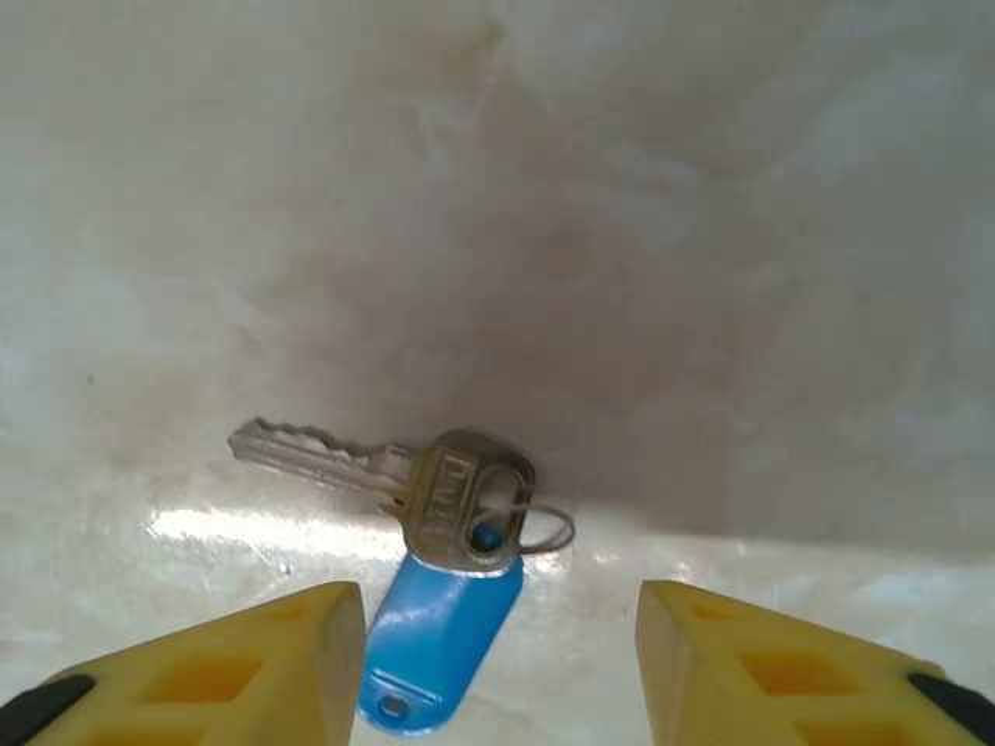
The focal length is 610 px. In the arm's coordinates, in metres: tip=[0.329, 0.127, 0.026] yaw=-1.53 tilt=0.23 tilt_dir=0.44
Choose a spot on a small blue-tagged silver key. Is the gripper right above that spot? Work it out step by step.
Small blue-tagged silver key: pixel (464, 498)
Going straight down, the gripper lands at: (508, 564)
Offset right in the image ~ -0.008 m
Offset up in the image ~ 0.012 m
Image right, in the arm's axes = (cos(yaw), sin(yaw)) = (cos(-1.53), sin(-1.53)) = (0.041, -0.999)
Image up, in the arm's axes = (-sin(yaw), cos(yaw)) = (0.999, 0.041)
Move = offset right * image right + offset up * image up = -0.008 * (0.041, -0.999) + 0.012 * (0.999, 0.041) = (0.012, 0.008) m
Target = tip + move = (0.329, 0.127) + (0.012, 0.008) = (0.341, 0.135) m
Length of the move = sqrt(0.012**2 + 0.008**2) = 0.014 m
Lined up (within 0.02 m)? 0.014 < 0.02, so yes
